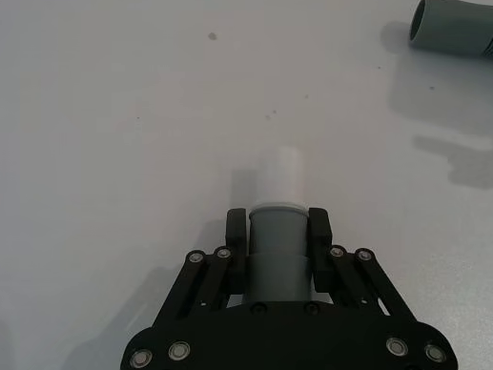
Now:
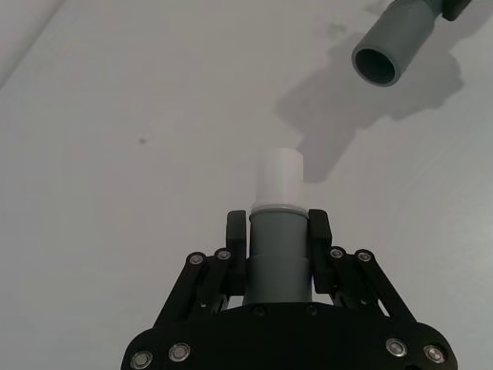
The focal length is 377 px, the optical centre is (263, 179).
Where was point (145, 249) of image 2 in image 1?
[160, 165]
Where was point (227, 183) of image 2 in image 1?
[293, 130]
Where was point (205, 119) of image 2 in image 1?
[292, 44]
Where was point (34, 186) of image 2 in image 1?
[51, 27]
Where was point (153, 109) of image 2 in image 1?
[233, 4]
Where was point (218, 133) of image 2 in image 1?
[303, 67]
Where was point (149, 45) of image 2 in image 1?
out of view
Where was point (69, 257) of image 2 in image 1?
[57, 133]
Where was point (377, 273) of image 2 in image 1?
on the gripper
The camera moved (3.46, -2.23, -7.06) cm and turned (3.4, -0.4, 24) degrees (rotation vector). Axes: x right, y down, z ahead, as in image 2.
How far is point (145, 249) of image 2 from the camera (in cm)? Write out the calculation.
In image 1: (160, 165)
Lens distortion: small
Without the rotation = (160, 165) rotated by (-3.4, 0.4, -24) degrees = (170, 229)
Parallax in x = 170 - 145 = 25 px
Pixels from centre = 170 - 263 = -93 px
Depth = (focal length × move right - pixels from centre × move ahead) / parallax = (377 × 3.46 - (-93) × (-7.06)) / 25 = (1304.42 - 656.58) / 25 = 647.84 / 25 = 25.9 cm
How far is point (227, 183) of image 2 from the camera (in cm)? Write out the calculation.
In image 1: (293, 130)
Lens distortion: small
Without the rotation = (293, 130) rotated by (-3.4, 0.4, -24) degrees = (278, 144)
Parallax in x = 278 - 227 = 51 px
Pixels from centre = 278 - 263 = 15 px
Depth = (focal length × move right - pixels from centre × move ahead) / parallax = (377 × 3.46 - 15 × (-7.06)) / 51 = (1304.42 - (-105.9)) / 51 = 1410.32 / 51 = 27.7 cm
